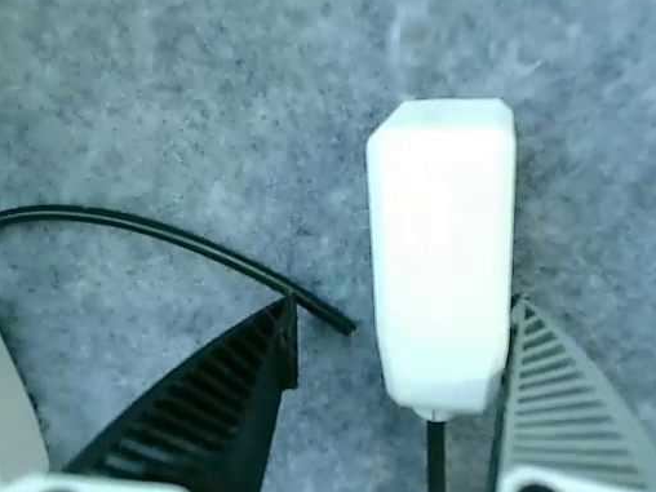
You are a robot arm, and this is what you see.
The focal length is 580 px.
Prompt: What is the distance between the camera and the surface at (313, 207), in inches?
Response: It's about 4.6in away.

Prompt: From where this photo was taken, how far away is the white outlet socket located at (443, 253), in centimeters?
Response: The white outlet socket located at (443, 253) sits about 9.3cm away.

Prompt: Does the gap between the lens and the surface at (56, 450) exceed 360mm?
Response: No.

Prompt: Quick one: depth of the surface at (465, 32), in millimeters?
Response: The depth is 103mm.

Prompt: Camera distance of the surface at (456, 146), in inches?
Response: I'd say 3.5in.

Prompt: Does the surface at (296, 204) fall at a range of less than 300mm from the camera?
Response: Yes.

